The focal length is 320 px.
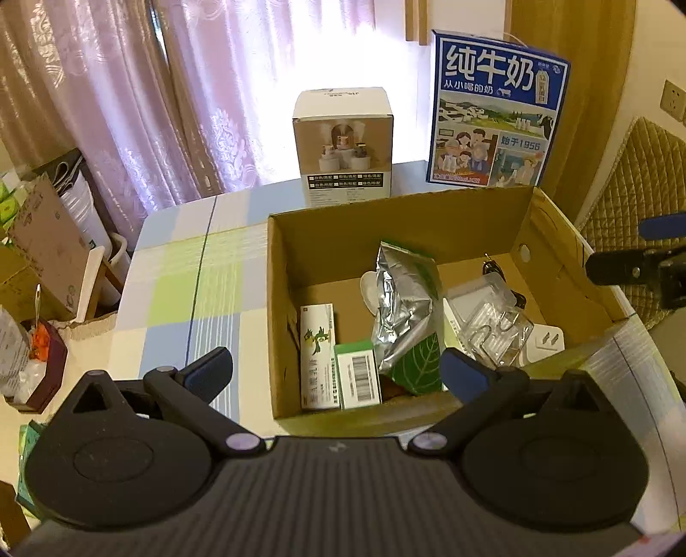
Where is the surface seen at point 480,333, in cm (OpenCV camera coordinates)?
(15.6, 6.7, 32.3)

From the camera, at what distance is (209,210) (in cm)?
54.7

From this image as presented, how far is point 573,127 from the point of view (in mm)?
595

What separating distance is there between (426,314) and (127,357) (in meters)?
0.386

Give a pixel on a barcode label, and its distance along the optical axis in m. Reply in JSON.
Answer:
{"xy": [358, 377], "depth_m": 0.221}

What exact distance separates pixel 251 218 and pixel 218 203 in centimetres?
9.0

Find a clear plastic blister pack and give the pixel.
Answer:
(492, 317)

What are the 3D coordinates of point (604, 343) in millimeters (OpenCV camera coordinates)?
(264, 70, 229)

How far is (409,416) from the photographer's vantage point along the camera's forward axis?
0.774 feet

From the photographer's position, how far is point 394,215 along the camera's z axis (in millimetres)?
347

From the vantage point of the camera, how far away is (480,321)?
1.079 ft

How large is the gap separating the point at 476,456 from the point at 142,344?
439mm

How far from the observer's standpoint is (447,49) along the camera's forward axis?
36.3 cm

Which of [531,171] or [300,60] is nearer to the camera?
[531,171]

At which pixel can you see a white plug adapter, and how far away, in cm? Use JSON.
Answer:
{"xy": [545, 340], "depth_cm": 30.4}

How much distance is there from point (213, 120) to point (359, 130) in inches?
40.89

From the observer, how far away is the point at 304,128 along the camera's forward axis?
377 millimetres

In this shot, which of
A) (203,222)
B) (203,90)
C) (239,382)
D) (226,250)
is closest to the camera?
(239,382)

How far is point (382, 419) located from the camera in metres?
0.227

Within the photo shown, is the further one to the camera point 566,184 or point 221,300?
point 566,184
